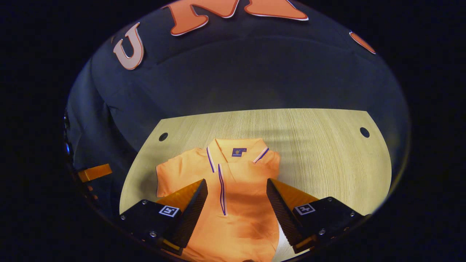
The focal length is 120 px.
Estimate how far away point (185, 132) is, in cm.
44.0
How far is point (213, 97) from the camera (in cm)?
40.5
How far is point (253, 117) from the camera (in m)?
0.411
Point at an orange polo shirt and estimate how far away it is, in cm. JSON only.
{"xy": [232, 157], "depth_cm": 30.9}
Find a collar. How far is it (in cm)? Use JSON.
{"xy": [220, 146], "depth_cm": 34.1}
